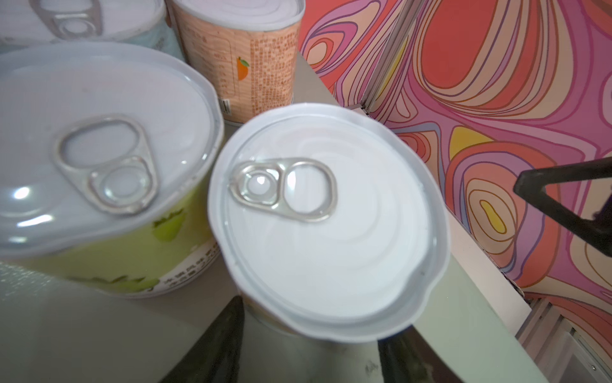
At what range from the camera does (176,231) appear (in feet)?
0.219

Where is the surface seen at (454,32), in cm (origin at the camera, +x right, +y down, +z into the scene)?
(36.0, -35.8, 52.6)

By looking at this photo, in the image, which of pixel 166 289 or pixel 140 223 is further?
pixel 166 289

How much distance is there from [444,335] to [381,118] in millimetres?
788

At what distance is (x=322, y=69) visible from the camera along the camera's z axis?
0.612 metres

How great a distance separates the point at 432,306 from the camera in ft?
0.390

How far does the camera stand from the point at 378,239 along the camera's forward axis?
0.215 feet

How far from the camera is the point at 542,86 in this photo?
429mm

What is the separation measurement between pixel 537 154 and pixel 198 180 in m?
0.674

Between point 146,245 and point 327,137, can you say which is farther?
point 327,137

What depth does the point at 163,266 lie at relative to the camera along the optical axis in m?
0.077

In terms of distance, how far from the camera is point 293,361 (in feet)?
0.310

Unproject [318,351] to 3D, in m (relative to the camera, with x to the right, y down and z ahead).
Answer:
(0.005, 0.070, 0.098)

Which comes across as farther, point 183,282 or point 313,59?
point 313,59

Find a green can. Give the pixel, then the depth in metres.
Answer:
[99,166], 0.059 metres

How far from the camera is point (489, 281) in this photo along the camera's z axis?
54.1cm

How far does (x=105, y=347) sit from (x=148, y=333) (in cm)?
1.5

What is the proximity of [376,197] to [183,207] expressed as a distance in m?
0.061
